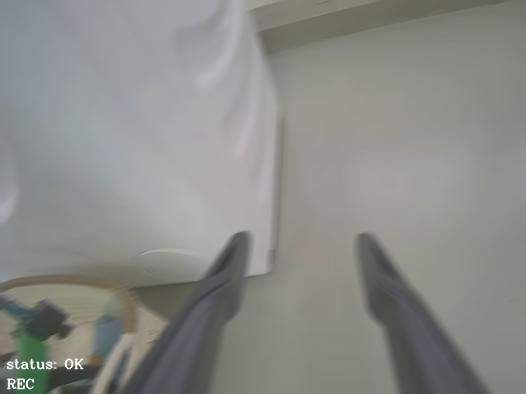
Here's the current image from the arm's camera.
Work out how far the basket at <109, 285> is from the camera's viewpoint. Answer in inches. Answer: About 12.6 inches.
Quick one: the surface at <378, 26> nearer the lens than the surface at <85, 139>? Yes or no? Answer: No.
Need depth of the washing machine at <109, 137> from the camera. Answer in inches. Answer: About 8.1 inches.
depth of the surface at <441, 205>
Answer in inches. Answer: About 15.4 inches.
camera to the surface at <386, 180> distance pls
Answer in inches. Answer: About 18.0 inches.
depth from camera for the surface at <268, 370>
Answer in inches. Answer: About 13.0 inches.
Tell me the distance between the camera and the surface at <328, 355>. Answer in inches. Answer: About 12.4 inches.
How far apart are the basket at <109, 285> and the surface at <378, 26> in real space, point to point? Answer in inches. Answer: About 38.3 inches.
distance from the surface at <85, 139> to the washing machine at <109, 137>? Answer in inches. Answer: About 0.7 inches.
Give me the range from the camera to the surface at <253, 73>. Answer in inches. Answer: About 19.0 inches.
